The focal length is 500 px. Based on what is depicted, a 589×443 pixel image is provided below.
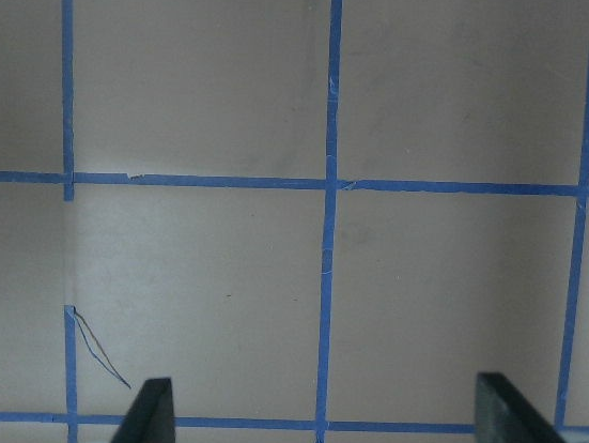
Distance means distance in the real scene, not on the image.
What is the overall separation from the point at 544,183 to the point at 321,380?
28.4 cm

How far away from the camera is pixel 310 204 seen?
46.9cm

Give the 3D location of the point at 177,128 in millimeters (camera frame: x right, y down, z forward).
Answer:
(-108, -86, 456)

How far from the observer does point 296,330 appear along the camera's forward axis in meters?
0.487

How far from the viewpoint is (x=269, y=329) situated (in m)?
0.486

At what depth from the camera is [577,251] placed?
48.1 centimetres

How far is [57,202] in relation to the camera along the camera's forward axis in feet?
1.522

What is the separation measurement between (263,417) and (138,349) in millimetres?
141

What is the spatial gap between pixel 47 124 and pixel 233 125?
0.172 meters

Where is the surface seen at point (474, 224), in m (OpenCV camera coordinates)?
(0.170, 0.002, 0.475)

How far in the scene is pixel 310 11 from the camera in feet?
1.454

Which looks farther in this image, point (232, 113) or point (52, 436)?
point (52, 436)

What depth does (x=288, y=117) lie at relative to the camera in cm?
45.7

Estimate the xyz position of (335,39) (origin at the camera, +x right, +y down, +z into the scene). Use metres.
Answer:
(0.037, -0.165, 0.447)

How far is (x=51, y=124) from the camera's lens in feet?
1.486

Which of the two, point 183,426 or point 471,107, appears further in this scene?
point 183,426

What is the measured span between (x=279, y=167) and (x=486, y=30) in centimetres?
22.5

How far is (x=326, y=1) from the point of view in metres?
0.442

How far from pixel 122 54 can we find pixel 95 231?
0.167 m

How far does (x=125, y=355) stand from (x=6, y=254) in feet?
0.490

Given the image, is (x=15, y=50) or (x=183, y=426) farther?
(x=183, y=426)
